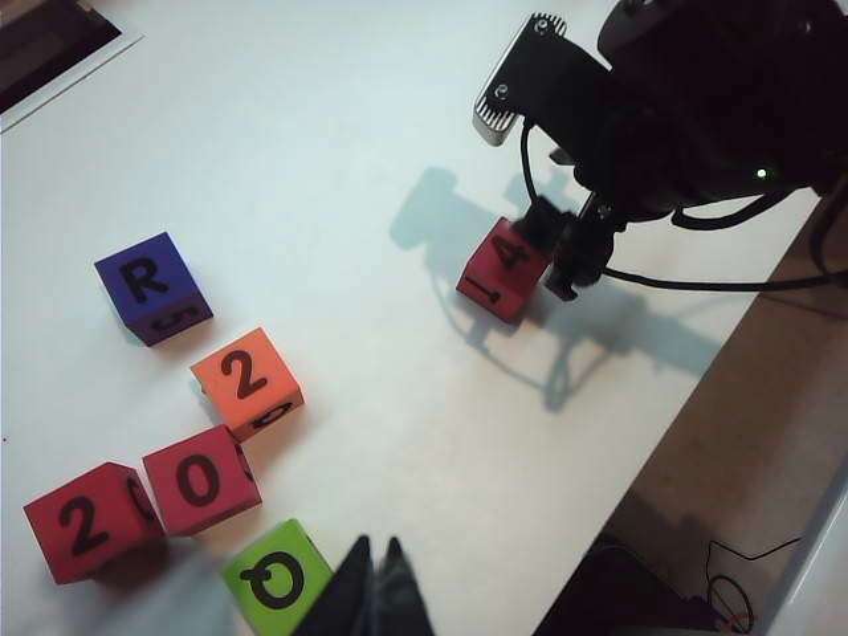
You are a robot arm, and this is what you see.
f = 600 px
How far is the red cube @ (96, 517) located from the lime-green block @ (278, 577), in centimetres?
Answer: 11.2
Jaw opening for the orange block @ (245, 378), in centimetres?
Answer: 5.0
